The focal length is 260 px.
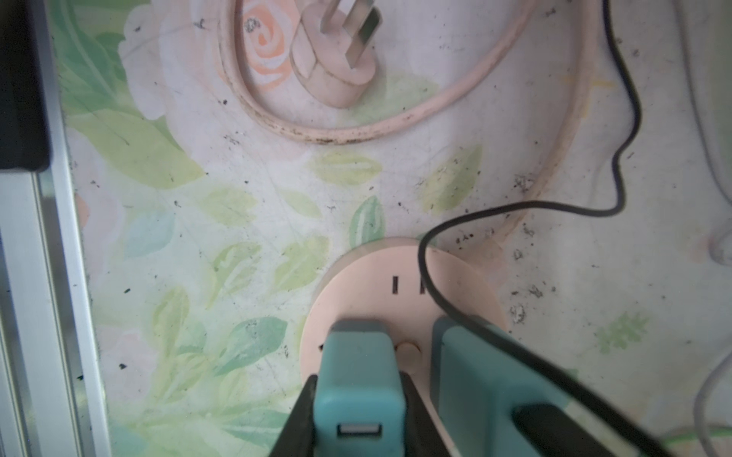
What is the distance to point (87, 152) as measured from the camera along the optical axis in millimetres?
129

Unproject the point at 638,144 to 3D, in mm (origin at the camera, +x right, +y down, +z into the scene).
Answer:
(158, -52, 145)

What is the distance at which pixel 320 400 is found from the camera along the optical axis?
7.0 centimetres

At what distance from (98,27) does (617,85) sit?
10.51 inches

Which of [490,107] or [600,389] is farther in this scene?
[600,389]

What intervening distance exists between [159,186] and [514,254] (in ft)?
0.646

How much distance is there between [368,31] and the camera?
4.12 inches

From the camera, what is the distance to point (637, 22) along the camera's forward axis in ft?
0.449

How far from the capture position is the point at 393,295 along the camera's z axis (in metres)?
0.116

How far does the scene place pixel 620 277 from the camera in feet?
0.503

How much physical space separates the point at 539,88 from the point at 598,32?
41 mm

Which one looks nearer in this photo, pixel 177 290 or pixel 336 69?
pixel 336 69

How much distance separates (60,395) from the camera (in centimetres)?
14.3

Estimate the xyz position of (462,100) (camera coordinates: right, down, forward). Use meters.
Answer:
(0.055, -0.070, 0.136)

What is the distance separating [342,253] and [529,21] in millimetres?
150

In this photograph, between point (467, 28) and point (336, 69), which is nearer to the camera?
point (336, 69)

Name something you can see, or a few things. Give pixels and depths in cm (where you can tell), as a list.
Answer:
- round pink socket (368, 272): 11.4 cm
- teal plug (358, 368): 8.0 cm
- thin black cord (531, 204)

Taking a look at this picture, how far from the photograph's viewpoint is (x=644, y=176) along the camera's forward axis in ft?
0.482
